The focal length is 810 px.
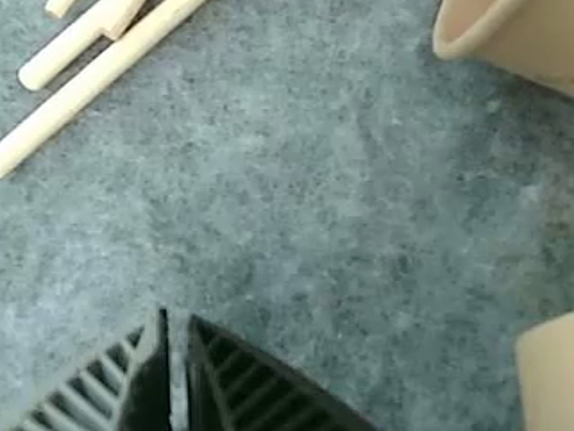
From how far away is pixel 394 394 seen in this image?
0.468 ft

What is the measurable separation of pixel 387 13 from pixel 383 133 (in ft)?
0.079

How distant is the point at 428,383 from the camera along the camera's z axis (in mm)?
143

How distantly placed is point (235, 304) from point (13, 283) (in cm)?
4.1

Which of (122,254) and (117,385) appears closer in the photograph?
(117,385)

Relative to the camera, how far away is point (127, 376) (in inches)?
4.29

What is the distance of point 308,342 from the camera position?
145 millimetres

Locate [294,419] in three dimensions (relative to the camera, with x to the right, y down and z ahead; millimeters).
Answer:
(1, 26, 103)

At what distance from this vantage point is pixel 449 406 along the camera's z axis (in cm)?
14.2

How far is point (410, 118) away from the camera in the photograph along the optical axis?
6.00 inches

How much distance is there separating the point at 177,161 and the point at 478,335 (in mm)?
63

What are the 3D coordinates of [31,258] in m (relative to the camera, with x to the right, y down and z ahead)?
(-0.047, 0.008, 0.148)

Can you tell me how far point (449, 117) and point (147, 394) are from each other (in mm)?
78

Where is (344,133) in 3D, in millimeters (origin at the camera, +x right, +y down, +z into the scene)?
(11, -15, 152)

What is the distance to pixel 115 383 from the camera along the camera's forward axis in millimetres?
109

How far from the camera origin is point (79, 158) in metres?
0.152

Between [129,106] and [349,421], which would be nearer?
[349,421]

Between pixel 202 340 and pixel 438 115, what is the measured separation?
0.064 m

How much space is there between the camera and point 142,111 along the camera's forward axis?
15.3cm
